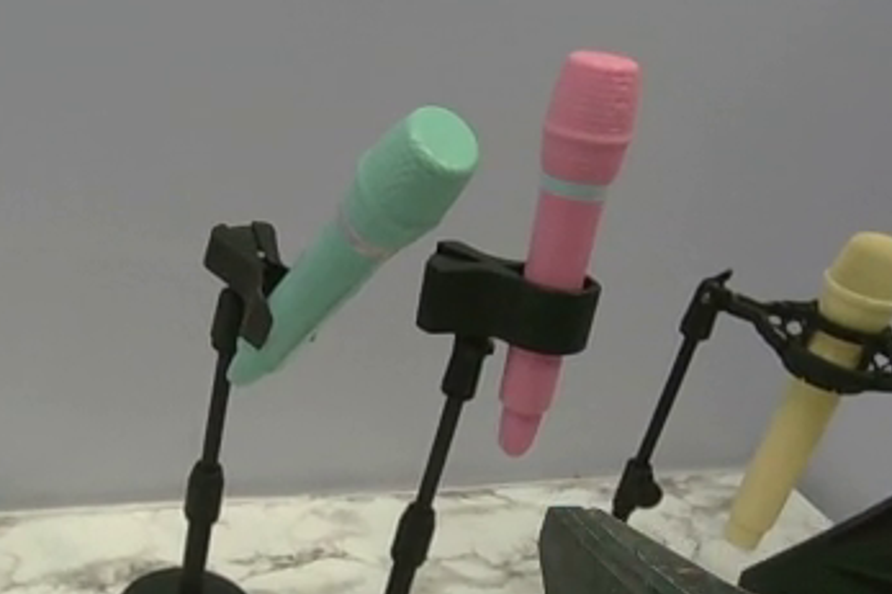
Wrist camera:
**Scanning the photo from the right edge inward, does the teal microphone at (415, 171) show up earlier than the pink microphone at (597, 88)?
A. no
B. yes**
A. no

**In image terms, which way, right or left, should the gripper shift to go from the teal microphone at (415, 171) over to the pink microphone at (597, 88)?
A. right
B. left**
A. right

